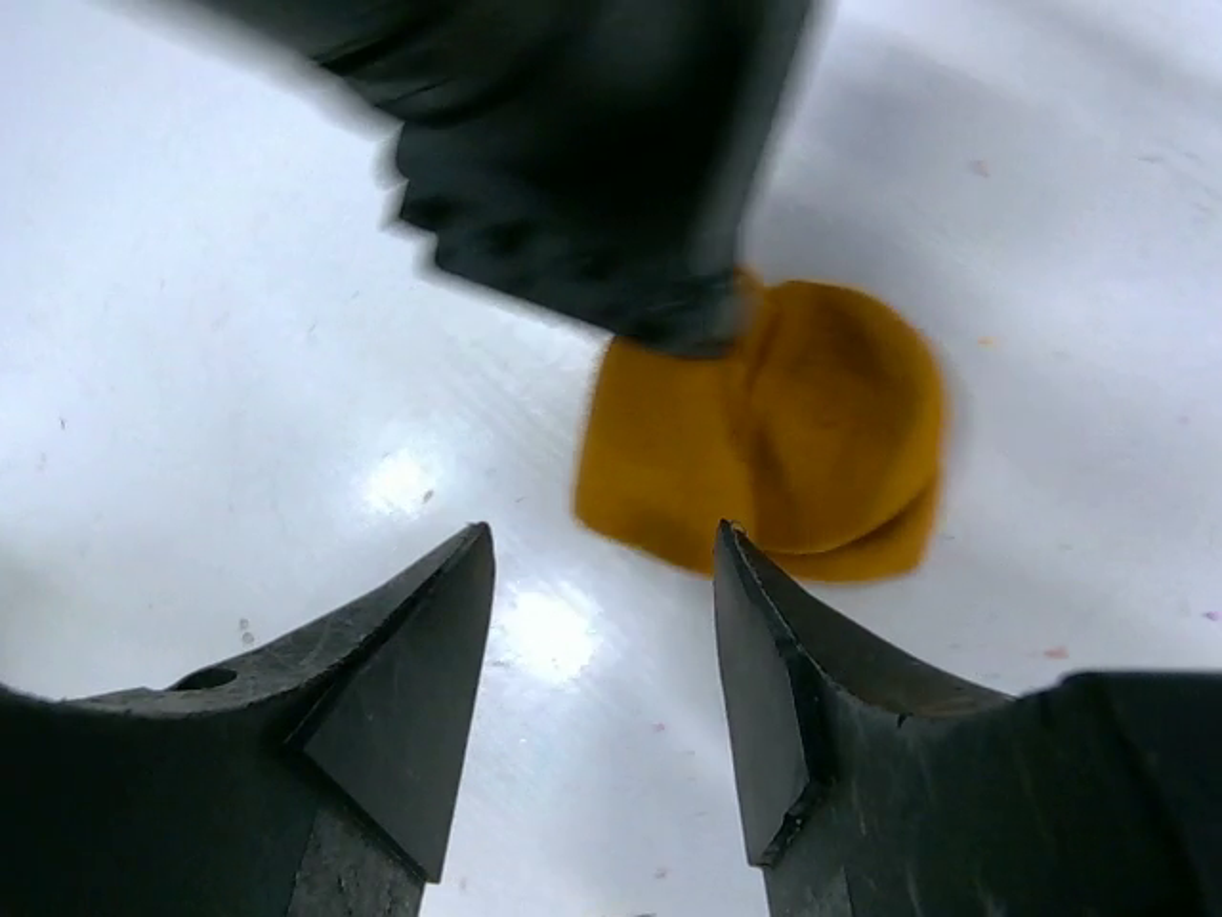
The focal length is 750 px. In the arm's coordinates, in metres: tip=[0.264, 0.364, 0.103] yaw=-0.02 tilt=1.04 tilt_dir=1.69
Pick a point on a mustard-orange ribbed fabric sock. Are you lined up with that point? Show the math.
Mustard-orange ribbed fabric sock: pixel (804, 438)
Spot straight below the gripper: (662, 553)
Gap right in the picture ~ 0.040 m
Gap up in the picture ~ 0.034 m
Picture right, in the arm's axes = (cos(yaw), sin(yaw)) = (cos(-0.02), sin(-0.02)) = (1.000, -0.020)
Picture up, in the arm's axes = (-sin(yaw), cos(yaw)) = (0.020, 1.000)
Move = gap right * picture right + gap up * picture up = 0.040 * (1.000, -0.020) + 0.034 * (0.020, 1.000) = (0.041, 0.033) m
New position = tip + move = (0.264, 0.364) + (0.041, 0.033) = (0.305, 0.397) m
Distance to move = sqrt(0.041**2 + 0.033**2) = 0.053 m
Lined up (within 0.02 m)? 0.053 >= 0.02, so no
